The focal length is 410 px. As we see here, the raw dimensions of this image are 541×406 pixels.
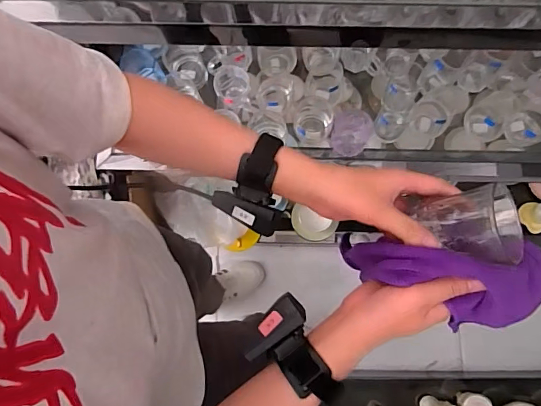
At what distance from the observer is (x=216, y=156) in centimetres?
39.2

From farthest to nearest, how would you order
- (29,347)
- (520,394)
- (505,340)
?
(505,340)
(520,394)
(29,347)

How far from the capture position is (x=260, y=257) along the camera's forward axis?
54.83 inches

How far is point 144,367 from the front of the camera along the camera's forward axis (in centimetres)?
38.2

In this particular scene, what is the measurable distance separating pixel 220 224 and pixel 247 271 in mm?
225

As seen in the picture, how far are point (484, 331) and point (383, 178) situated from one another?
4.576 ft

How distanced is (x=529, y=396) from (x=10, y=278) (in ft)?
4.613

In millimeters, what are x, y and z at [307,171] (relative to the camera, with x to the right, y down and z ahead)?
(34, -30, 380)

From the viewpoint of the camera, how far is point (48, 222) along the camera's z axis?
0.291 m

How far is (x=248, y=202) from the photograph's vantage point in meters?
0.411

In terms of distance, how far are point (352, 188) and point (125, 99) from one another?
0.715 feet

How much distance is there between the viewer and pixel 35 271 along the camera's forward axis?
266 millimetres

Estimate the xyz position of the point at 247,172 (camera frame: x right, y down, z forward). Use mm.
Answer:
(-21, -29, 387)

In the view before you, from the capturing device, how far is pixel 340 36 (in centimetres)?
52.4

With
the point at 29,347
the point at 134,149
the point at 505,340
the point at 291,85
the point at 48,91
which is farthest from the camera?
the point at 505,340

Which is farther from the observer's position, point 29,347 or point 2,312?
point 29,347

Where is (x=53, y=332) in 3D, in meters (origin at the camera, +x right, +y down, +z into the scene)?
(-0.147, 0.088, 0.288)

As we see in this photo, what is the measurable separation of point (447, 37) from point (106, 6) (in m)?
0.481

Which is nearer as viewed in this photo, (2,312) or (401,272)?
(2,312)

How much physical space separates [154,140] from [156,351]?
21.5 cm

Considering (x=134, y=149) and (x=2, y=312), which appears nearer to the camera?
(x=2, y=312)

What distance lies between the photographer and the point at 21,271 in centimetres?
25.5

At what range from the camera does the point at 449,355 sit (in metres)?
1.269
